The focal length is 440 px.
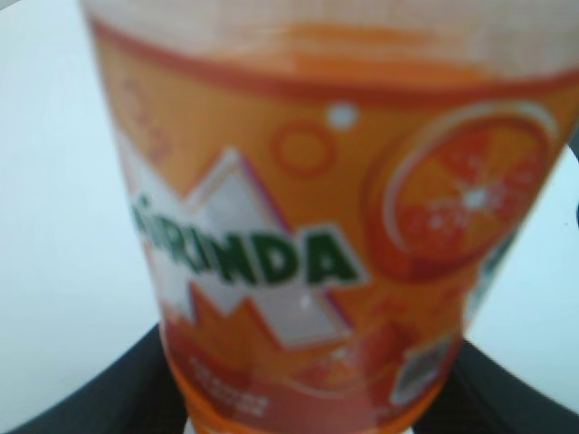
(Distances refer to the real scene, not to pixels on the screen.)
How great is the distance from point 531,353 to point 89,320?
206mm

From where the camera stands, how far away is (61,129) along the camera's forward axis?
0.320 m

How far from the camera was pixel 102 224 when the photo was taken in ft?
0.838

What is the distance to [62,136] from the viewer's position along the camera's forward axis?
315mm

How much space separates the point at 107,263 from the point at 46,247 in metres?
0.036

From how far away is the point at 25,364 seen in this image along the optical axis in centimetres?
19.3

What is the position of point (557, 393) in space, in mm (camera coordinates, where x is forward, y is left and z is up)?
(193, -115, -82)

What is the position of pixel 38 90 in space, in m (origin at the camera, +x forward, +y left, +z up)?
(0.354, 0.198, 0.088)

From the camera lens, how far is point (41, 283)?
22.4cm

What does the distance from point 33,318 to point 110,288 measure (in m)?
0.035

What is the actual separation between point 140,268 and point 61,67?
22.3cm

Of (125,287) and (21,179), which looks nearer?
(125,287)

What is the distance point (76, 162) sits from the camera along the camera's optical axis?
29.5 cm

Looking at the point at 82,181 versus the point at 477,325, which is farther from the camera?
the point at 82,181

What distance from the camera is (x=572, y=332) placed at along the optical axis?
0.215m

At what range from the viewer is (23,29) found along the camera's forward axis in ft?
1.210

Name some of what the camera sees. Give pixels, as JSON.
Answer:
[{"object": "bottle", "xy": [299, 226]}]
